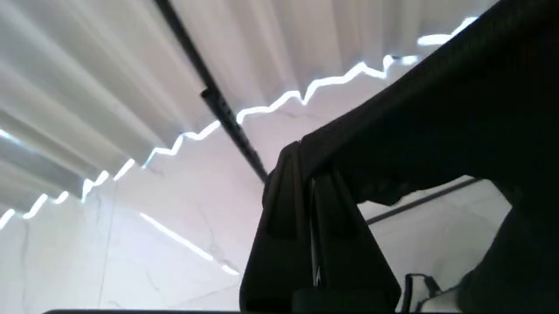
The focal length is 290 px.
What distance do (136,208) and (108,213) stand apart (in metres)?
0.161

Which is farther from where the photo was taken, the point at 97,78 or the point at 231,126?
the point at 97,78

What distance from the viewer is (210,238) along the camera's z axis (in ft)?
3.796

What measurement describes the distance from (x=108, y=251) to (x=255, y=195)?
0.706m

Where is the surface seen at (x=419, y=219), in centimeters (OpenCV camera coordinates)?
(50.0, 21.4, 99.3)

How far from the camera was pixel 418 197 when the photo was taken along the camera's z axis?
1027 mm

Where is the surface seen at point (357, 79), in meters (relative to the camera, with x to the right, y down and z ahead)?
(0.400, -0.393, 1.413)

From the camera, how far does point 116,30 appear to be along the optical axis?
39.41 inches

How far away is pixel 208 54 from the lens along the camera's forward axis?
1176 millimetres

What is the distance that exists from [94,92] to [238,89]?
1.978ft

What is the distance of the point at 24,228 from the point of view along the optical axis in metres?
1.470

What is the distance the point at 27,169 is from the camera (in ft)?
4.246

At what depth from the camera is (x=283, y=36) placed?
1.194 m

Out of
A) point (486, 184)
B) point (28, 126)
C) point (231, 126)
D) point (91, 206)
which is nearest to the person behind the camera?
point (231, 126)

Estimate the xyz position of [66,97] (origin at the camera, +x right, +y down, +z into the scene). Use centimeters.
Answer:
(-83.7, -24.4, 111.9)

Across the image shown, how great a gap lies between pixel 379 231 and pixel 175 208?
86.7 centimetres

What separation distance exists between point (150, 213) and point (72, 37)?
76.3cm

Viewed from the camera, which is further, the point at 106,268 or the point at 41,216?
the point at 41,216

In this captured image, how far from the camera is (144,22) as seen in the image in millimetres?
1004

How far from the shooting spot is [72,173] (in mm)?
1429

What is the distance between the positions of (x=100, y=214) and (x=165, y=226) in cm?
40.0

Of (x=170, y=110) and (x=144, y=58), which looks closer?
(x=144, y=58)

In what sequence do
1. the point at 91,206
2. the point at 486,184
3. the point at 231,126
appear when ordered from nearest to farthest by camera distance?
the point at 231,126
the point at 486,184
the point at 91,206
